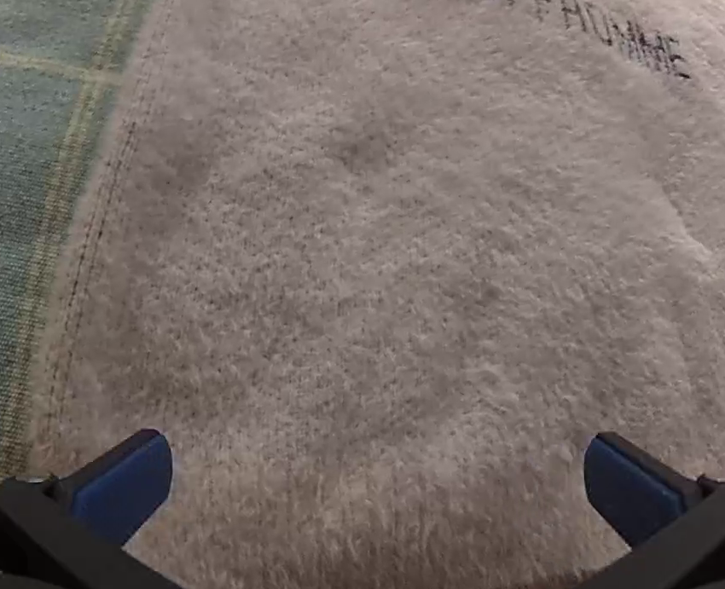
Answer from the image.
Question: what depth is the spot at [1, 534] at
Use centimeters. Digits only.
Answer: 7.9

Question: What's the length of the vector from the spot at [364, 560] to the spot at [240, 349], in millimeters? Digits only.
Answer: 71

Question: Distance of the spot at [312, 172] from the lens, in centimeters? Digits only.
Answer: 21.1

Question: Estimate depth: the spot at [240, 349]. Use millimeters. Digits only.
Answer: 181

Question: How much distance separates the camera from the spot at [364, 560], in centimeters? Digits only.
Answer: 17.1

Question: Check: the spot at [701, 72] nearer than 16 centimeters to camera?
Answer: no

